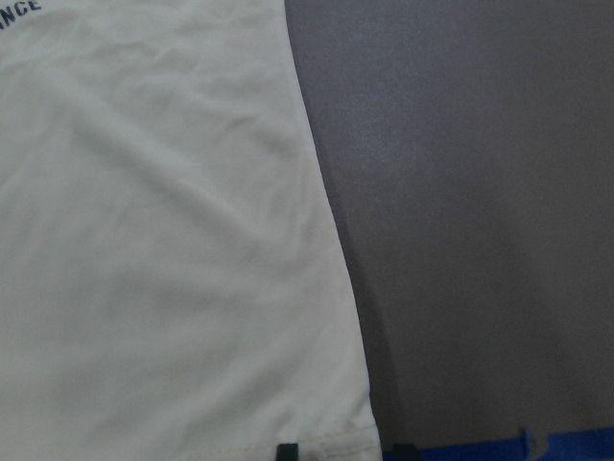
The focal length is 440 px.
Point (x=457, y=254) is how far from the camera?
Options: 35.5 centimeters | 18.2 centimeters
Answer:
18.2 centimeters
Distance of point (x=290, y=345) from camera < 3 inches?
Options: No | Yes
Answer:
No
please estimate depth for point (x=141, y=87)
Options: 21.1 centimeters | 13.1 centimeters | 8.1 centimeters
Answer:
21.1 centimeters
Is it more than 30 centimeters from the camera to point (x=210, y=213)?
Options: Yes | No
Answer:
No
